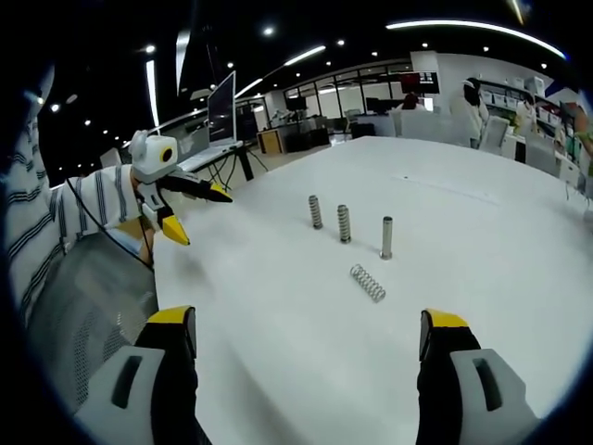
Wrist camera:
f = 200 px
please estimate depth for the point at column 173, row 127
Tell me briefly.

The camera sees the point at column 173, row 127 at a depth of 4483 mm.

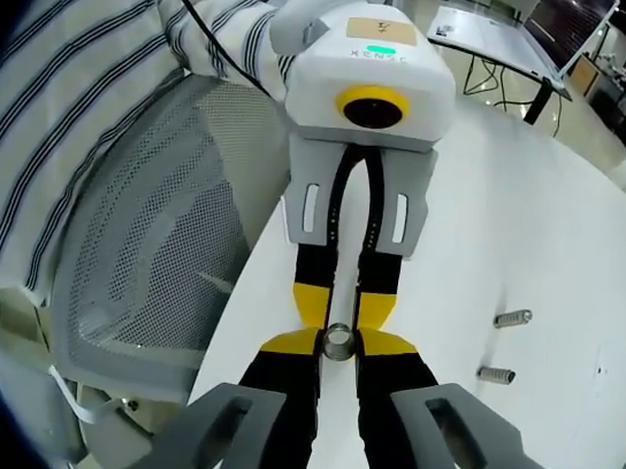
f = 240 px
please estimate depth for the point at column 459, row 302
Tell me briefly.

The camera sees the point at column 459, row 302 at a depth of 226 mm.

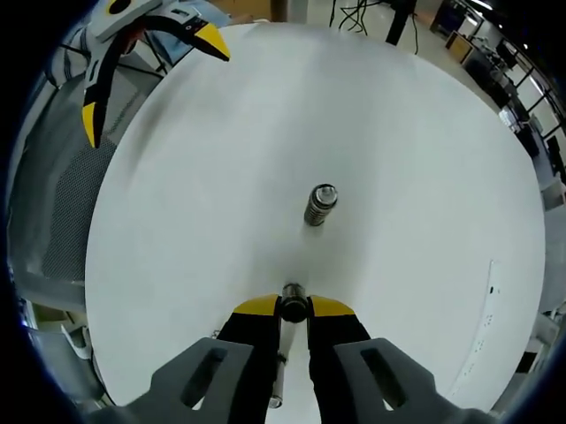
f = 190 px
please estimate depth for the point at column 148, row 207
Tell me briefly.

The camera sees the point at column 148, row 207 at a depth of 154 mm.

